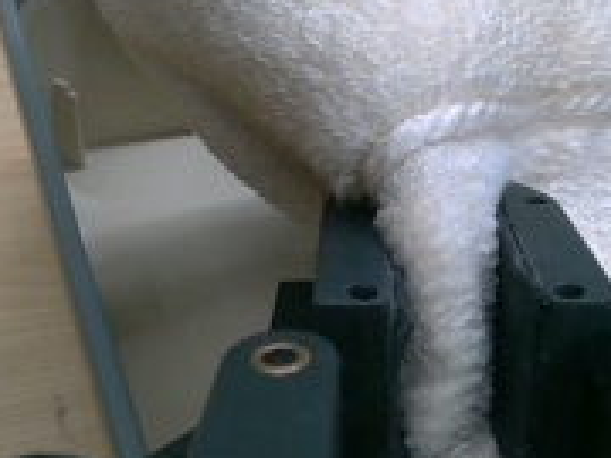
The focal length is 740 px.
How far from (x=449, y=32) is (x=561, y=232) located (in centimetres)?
3.1

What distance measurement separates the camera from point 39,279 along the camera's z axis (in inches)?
10.23

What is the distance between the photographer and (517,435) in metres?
0.084

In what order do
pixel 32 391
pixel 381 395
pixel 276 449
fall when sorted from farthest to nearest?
pixel 32 391 → pixel 381 395 → pixel 276 449

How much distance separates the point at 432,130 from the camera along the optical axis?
0.312 feet

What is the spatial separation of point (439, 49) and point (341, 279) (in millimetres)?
37

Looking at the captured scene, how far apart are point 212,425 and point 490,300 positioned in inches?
1.67

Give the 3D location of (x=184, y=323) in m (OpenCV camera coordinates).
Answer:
(-0.040, 0.032, 0.253)

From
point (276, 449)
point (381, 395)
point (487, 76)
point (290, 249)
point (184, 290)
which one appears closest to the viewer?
point (276, 449)

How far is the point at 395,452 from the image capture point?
0.288 feet

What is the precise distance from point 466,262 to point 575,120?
0.044 metres

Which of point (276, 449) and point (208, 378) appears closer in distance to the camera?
point (276, 449)

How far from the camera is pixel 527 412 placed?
0.081 metres

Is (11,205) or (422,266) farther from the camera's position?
(11,205)

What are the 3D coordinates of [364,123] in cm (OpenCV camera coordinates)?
(0.8, -1.4, 9.5)

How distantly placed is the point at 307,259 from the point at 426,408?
0.634ft

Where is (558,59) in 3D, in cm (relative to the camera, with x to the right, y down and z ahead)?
(4.0, -2.7, 11.3)

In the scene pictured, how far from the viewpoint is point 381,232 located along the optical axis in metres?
0.093

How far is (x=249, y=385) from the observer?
6.8cm

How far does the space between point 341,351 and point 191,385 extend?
16.8 centimetres

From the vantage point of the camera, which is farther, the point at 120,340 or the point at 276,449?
the point at 120,340

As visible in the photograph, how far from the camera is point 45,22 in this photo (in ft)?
0.809

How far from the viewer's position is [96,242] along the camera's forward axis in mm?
270
